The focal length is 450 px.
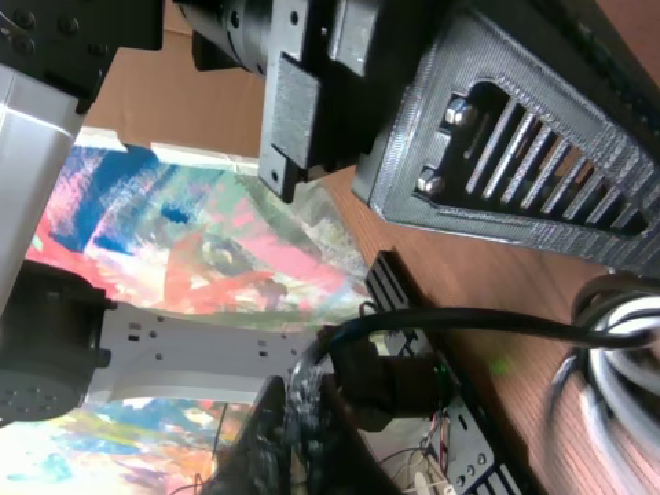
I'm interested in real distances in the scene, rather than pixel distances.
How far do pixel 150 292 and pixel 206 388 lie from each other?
0.75 meters

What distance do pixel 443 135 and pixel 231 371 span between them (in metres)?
0.30

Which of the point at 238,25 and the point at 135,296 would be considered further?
the point at 135,296

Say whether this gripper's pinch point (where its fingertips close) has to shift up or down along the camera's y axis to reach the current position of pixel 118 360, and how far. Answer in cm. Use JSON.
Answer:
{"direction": "down", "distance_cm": 4.7}

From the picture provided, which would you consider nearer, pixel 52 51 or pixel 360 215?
pixel 52 51

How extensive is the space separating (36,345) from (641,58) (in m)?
0.47

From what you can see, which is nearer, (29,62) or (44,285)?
(29,62)

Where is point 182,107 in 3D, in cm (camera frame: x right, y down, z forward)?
(-26.8, -25.3, 78.4)

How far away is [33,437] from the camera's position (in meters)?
1.14

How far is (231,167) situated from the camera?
886 mm

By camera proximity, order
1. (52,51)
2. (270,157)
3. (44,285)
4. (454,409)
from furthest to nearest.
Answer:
(454,409) → (44,285) → (52,51) → (270,157)

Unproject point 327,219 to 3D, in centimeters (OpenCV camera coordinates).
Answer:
(-0.7, -6.5, 103.6)

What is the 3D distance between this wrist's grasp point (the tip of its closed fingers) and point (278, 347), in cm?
31.1

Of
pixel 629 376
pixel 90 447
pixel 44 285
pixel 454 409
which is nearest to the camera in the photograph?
pixel 44 285

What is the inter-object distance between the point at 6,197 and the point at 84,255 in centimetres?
82.5

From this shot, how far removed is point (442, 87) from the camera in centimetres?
10.5

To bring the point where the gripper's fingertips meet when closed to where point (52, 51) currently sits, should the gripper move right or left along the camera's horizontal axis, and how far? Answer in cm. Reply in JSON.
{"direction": "left", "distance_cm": 8.9}

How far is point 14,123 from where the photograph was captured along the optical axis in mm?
161

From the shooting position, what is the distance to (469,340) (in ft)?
1.56

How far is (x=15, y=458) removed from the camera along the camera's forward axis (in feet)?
3.82

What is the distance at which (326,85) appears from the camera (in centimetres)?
10.2

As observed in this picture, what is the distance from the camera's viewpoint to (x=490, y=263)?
0.46 meters

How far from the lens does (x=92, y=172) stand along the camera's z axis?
81.1cm

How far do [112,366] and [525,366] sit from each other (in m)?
0.34

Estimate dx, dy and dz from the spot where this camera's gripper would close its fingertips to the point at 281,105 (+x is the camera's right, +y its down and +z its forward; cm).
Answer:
(-0.3, -7.0, 1.6)

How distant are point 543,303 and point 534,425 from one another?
105 millimetres

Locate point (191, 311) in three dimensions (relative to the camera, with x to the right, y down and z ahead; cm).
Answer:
(-34.8, 16.1, 109.4)
